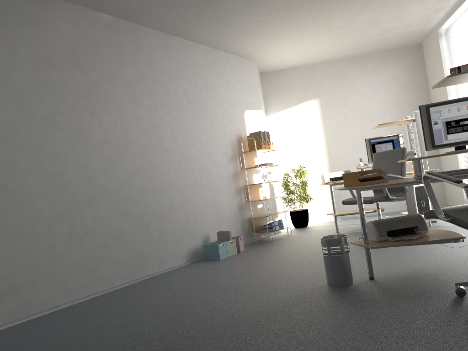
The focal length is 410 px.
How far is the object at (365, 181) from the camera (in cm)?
332.8
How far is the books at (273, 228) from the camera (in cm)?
625.6
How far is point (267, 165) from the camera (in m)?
6.35
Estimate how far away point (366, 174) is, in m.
3.30
